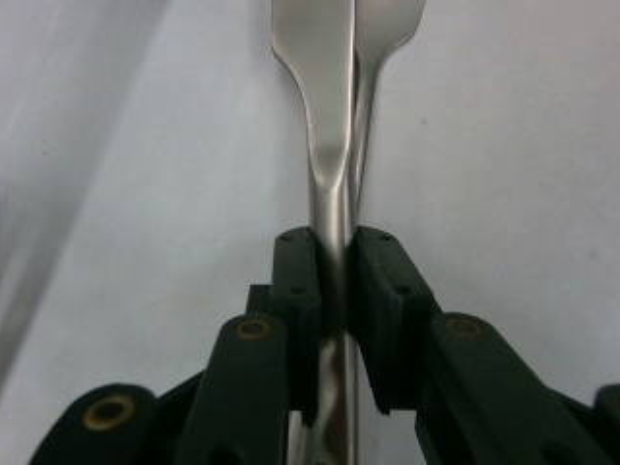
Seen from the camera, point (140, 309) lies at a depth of 11.3 cm.
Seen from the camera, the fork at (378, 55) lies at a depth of 9.9 cm.
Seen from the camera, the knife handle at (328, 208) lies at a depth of 9.5 cm.
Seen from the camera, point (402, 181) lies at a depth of 11.2 cm.
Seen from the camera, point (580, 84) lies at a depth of 11.1 cm.
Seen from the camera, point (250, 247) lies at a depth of 11.3 cm.
